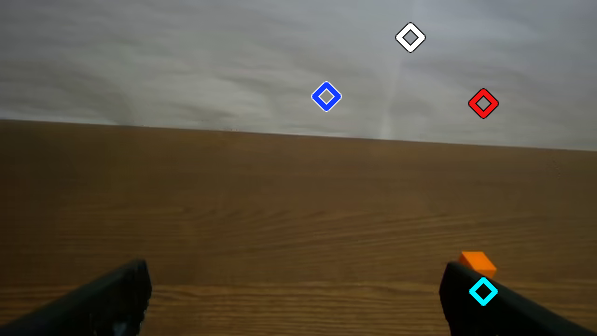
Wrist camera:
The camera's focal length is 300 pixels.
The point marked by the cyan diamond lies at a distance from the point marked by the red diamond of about 70.6 centimetres.
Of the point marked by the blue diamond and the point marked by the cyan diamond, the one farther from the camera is the point marked by the blue diamond.
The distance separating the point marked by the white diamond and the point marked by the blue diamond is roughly 19.2 centimetres.
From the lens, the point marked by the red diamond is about 65.0 centimetres away.
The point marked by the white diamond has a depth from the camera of 57.1 centimetres.
